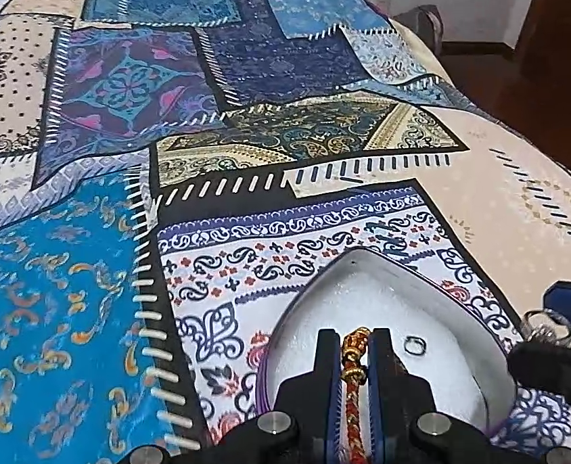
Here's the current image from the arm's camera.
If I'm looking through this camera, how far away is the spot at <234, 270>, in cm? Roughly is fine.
21 cm
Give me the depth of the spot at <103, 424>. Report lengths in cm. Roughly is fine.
15 cm
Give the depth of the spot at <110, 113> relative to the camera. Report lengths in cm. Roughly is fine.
41 cm
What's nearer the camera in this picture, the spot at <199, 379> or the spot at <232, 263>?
the spot at <199, 379>
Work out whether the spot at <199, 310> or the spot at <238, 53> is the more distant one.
the spot at <238, 53>
